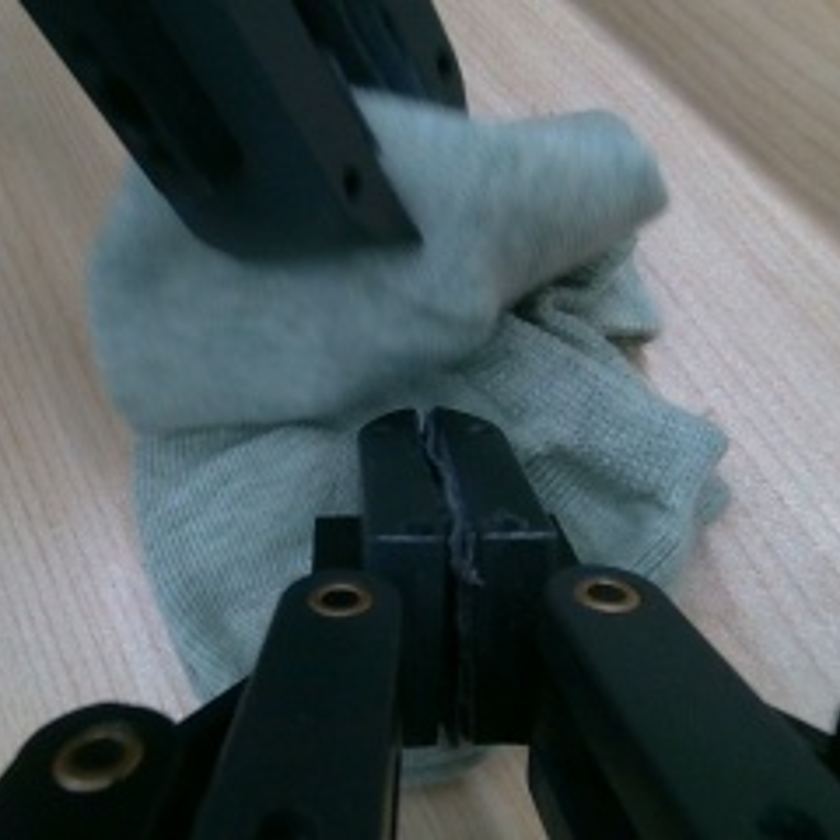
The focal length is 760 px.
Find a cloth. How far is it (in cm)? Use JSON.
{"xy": [428, 323], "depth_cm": 7.8}
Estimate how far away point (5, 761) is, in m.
0.111
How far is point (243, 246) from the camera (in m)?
0.072
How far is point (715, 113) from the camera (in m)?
0.134
